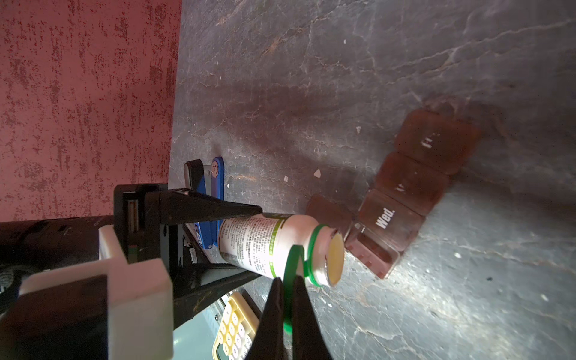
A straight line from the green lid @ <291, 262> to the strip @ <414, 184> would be 9.6 centimetres long.
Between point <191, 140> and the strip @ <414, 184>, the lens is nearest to the strip @ <414, 184>.
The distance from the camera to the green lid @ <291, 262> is 9.9 centimetres.
